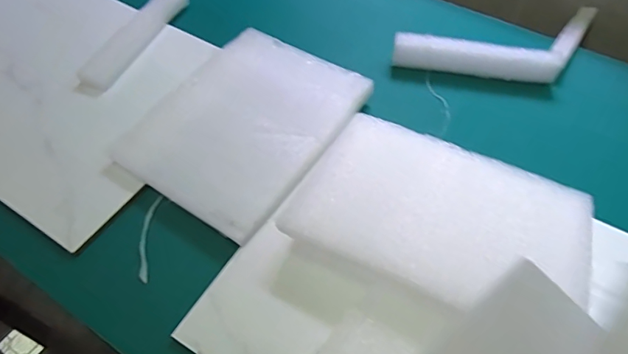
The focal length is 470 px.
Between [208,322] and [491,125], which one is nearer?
[208,322]

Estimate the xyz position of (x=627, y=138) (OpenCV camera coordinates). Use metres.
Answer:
(0.357, -0.044, 0.531)

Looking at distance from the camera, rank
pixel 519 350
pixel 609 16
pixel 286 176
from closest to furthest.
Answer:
pixel 519 350, pixel 286 176, pixel 609 16

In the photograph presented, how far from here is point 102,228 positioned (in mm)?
457

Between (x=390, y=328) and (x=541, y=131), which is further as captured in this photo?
(x=541, y=131)

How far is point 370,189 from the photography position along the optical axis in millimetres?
417

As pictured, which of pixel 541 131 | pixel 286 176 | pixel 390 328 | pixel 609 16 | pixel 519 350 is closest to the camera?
pixel 519 350

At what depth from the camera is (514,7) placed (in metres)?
0.76

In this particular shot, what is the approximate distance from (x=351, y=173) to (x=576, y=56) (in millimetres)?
383

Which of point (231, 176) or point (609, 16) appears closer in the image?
point (231, 176)

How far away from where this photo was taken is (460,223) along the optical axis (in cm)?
39.5

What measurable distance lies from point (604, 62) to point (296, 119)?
0.43 meters

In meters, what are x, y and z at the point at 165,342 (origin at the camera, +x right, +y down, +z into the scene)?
(-0.126, 0.141, 0.396)

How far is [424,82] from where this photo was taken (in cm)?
57.4

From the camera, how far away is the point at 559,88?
570 mm

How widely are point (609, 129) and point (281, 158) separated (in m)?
0.38

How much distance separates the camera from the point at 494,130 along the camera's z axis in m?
0.54

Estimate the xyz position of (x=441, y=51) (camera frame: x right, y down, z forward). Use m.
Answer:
(0.153, -0.151, 0.562)

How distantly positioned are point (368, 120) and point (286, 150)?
94mm

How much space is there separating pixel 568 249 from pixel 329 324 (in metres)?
0.20

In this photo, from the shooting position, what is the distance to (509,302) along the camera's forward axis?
0.860 ft

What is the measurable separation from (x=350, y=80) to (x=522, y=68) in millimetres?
208

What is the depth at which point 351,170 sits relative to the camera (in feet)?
1.43
